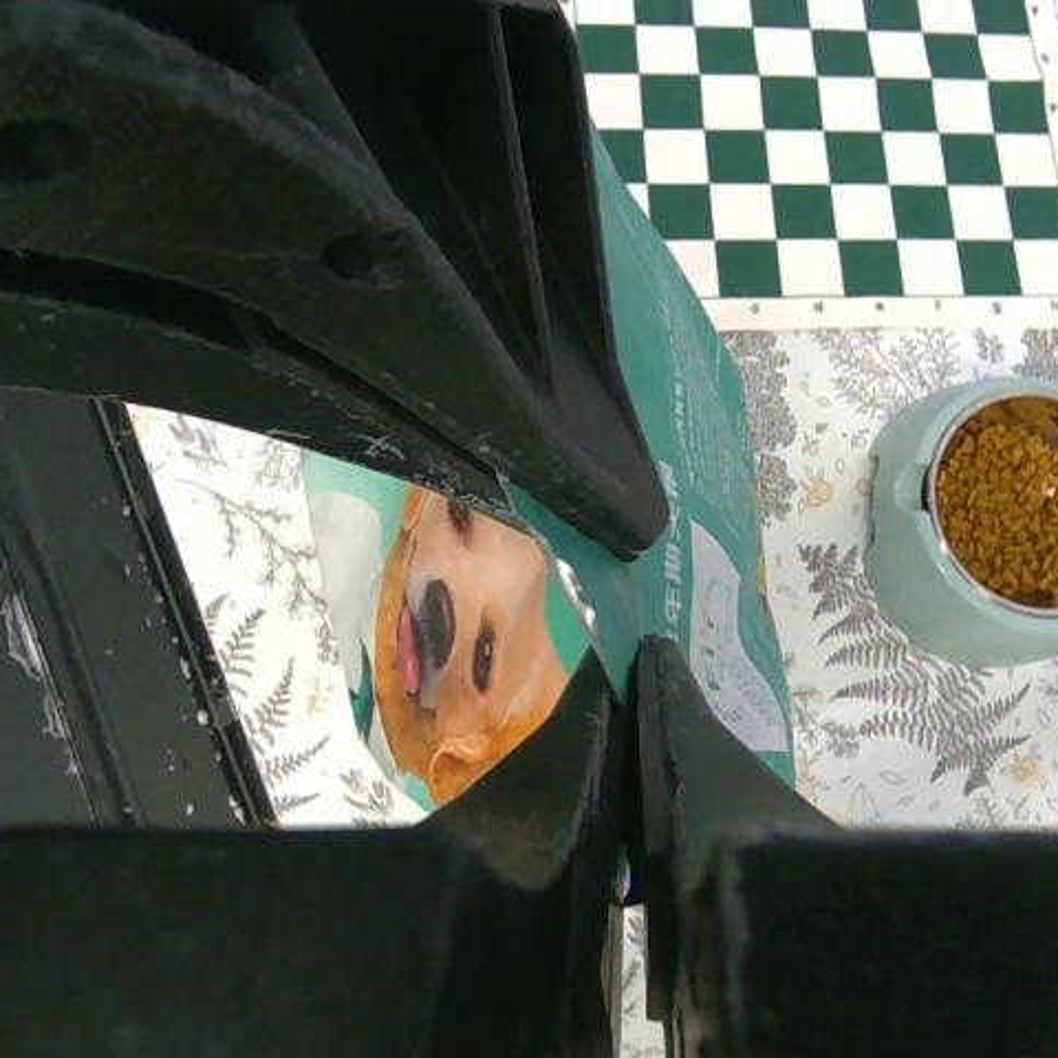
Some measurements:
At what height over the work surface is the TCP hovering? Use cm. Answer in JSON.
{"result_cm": 34.3}
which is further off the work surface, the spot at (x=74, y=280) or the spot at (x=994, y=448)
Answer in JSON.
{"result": "spot at (x=74, y=280)"}
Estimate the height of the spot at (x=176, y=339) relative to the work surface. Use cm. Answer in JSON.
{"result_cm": 40.1}
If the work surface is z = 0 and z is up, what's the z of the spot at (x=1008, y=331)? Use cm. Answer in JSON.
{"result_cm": 0.0}
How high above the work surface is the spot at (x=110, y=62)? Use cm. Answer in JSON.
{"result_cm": 44.0}
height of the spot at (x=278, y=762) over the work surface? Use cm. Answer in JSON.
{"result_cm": 0.0}
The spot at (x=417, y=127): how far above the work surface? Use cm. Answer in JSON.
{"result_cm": 38.4}
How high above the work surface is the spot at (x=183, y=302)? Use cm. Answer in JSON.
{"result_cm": 40.2}
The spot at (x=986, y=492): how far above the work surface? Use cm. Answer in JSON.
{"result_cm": 2.7}
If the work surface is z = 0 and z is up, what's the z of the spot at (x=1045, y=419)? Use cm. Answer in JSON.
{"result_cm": 3.9}
